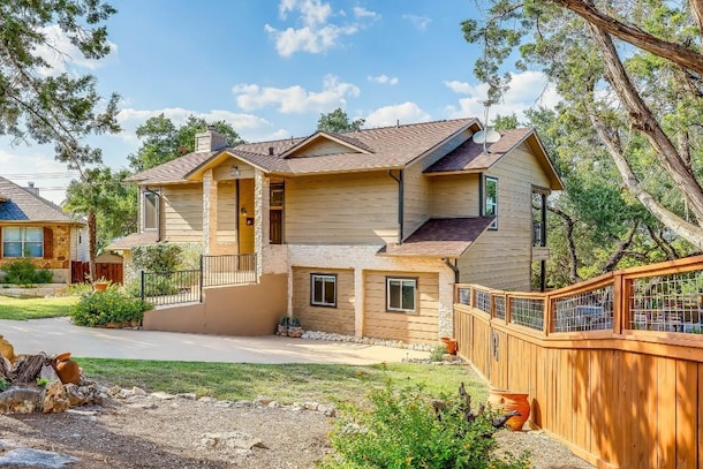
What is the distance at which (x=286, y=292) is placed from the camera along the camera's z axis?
16.8 meters

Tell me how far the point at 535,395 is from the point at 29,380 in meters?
6.14

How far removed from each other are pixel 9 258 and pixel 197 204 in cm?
1242

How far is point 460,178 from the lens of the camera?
52.2 ft

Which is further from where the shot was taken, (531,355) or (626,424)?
(531,355)

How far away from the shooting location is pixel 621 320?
15.2 feet

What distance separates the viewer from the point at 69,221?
1024 inches

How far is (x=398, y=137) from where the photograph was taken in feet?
57.3

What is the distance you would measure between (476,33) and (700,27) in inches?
154

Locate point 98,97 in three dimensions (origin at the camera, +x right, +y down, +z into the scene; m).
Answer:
(-4.31, -2.33, 8.93)

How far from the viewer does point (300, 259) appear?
16703 millimetres

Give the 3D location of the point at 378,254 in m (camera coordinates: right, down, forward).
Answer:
(0.77, 0.56, 14.95)

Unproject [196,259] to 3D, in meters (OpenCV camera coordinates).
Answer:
(-5.25, 0.86, 17.76)

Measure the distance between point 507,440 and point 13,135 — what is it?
32.2 ft

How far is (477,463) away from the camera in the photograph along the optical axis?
4075 millimetres

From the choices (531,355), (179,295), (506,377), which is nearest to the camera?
(531,355)

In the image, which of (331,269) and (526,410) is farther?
(331,269)

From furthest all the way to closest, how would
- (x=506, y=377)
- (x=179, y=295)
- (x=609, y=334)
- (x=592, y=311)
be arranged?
(x=179, y=295) → (x=506, y=377) → (x=592, y=311) → (x=609, y=334)

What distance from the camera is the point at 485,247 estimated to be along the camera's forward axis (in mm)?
16161

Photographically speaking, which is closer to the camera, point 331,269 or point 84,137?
point 84,137

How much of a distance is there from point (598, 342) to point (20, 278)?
26.0 m

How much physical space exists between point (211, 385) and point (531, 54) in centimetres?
1095

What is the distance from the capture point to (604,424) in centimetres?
486
